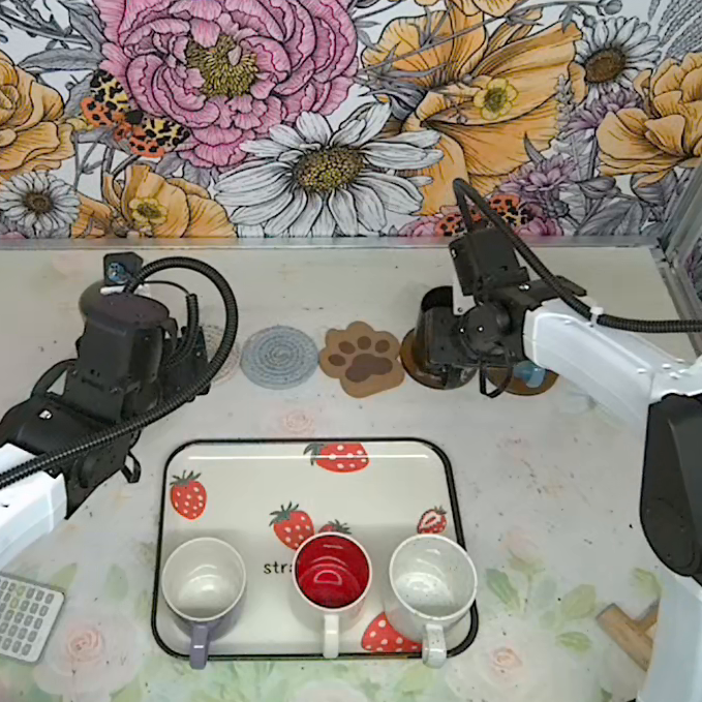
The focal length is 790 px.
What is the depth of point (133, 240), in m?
1.29
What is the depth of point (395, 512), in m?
0.95
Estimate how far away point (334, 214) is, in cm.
125.7
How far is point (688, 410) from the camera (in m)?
0.54
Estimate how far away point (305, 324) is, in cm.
115.0
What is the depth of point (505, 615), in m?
0.87
